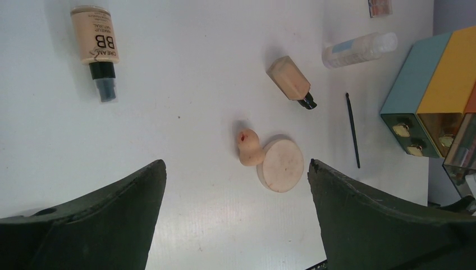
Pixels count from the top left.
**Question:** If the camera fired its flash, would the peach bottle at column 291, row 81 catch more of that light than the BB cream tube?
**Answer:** no

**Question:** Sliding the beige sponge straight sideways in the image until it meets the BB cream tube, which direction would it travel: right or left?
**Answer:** left

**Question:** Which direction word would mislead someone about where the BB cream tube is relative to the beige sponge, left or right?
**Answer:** right

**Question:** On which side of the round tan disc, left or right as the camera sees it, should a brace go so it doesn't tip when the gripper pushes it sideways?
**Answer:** right

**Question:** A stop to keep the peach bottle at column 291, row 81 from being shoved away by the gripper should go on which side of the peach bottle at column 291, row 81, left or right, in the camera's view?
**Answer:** right

